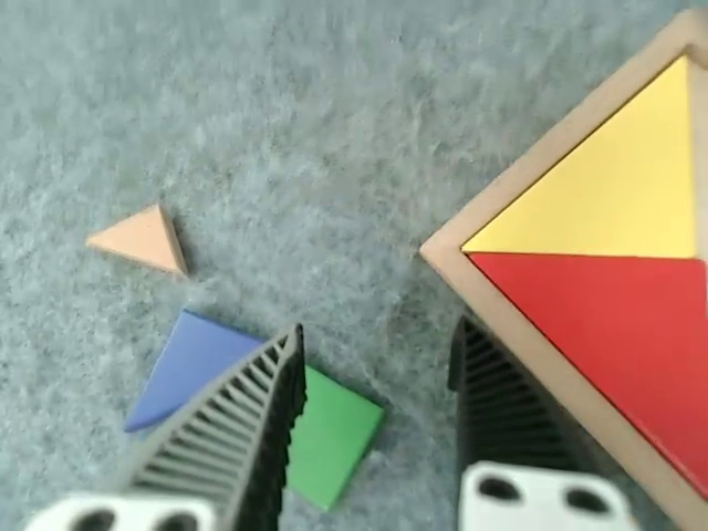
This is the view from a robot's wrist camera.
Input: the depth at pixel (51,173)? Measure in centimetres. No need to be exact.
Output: It's 22 centimetres away.
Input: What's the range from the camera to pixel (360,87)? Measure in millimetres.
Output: About 195 millimetres from the camera.
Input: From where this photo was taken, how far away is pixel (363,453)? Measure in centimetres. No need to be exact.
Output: The depth is 15 centimetres.
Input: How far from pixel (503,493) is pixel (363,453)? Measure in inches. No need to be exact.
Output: It's about 3 inches.
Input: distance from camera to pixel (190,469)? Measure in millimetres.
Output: 82 millimetres or so.
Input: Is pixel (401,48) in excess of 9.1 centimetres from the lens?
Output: Yes
